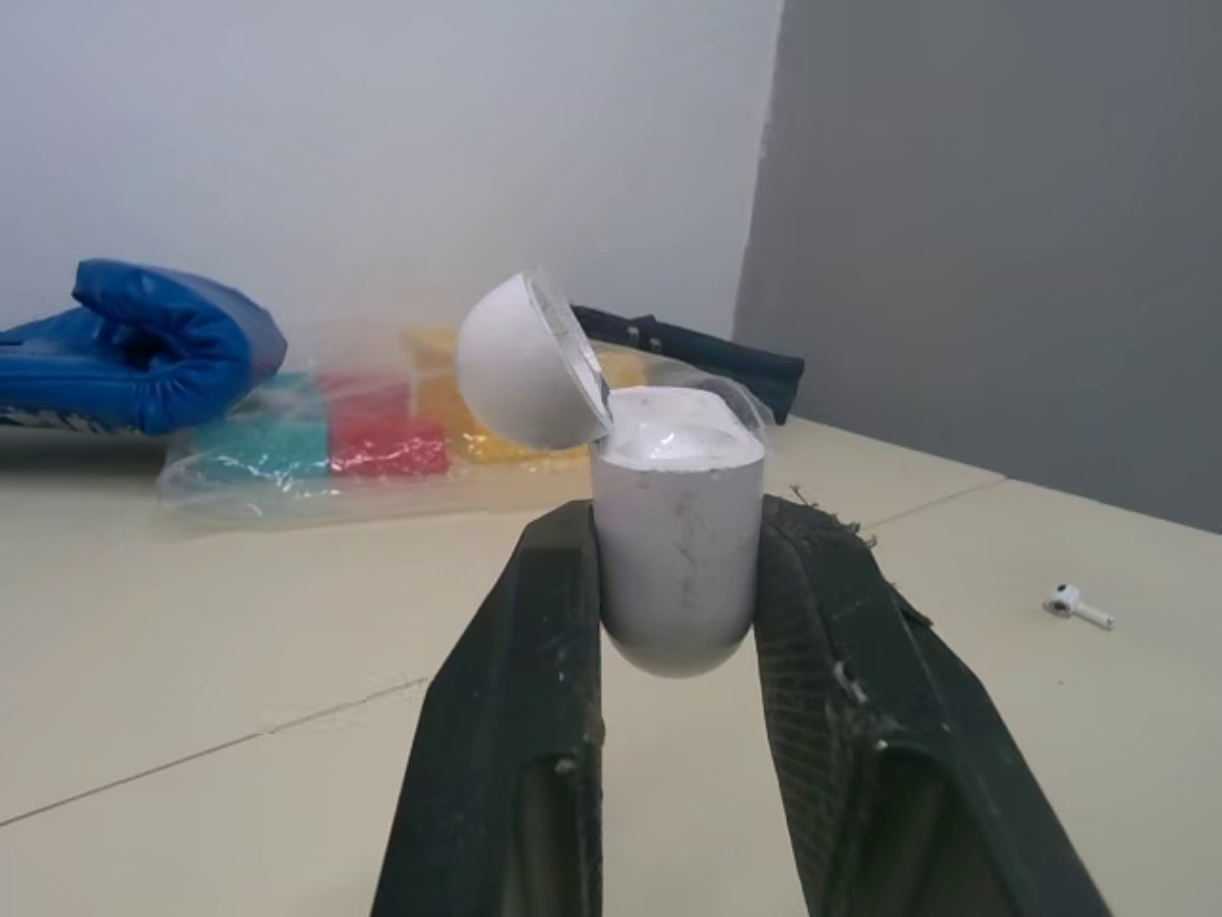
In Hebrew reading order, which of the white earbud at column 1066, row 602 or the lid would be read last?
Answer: The lid
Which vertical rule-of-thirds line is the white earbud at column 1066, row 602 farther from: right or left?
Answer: Left
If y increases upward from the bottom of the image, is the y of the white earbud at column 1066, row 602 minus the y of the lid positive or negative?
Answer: Negative
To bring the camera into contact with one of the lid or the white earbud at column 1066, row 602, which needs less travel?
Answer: The lid
